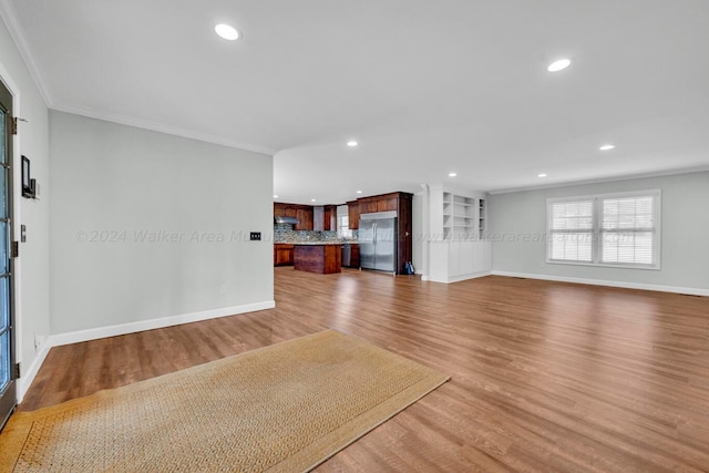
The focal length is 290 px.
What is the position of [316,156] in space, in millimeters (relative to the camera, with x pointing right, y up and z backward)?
(-594, 1240, -4574)

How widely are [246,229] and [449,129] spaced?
2.89 m

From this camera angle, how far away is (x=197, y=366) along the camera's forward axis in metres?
2.45

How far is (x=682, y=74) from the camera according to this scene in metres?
2.19

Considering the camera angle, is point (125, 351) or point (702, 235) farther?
point (702, 235)

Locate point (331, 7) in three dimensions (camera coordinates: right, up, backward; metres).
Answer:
(-0.12, 1.23, -1.58)

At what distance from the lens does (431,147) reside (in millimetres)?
4098

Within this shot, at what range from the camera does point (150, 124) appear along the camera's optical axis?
10.8 ft

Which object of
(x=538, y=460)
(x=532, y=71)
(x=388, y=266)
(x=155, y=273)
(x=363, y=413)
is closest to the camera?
(x=538, y=460)

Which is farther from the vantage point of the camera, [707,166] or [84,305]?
[707,166]

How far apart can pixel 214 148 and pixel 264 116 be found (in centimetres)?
114

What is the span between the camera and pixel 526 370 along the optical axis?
240 centimetres

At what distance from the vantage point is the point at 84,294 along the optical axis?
117 inches

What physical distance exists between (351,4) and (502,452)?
2.46 metres

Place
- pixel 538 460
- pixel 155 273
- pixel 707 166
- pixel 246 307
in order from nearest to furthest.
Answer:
pixel 538 460
pixel 155 273
pixel 246 307
pixel 707 166

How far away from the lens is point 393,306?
4.55 metres

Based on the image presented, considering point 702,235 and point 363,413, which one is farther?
point 702,235

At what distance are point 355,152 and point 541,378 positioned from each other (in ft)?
11.2

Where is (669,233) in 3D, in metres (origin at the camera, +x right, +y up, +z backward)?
(6.06, 0.06, -5.66)

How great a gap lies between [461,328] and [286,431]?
2.47 m

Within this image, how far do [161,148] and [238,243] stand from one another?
1413 millimetres

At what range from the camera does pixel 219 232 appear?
12.5ft

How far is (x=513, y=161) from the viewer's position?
477 centimetres
